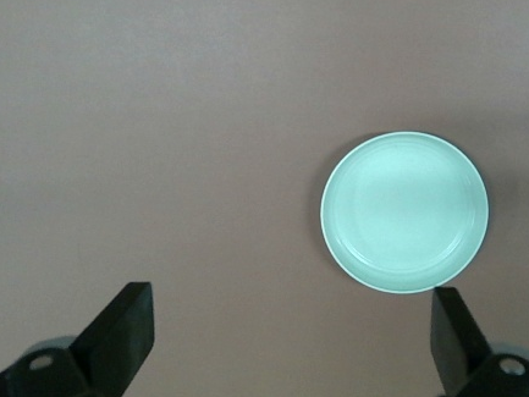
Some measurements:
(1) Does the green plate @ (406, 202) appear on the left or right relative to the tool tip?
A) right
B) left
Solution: A
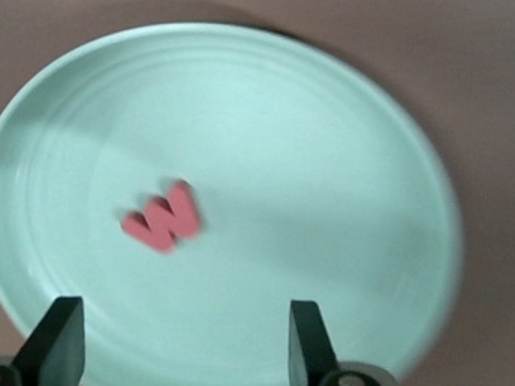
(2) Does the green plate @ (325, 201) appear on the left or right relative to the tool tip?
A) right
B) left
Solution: A
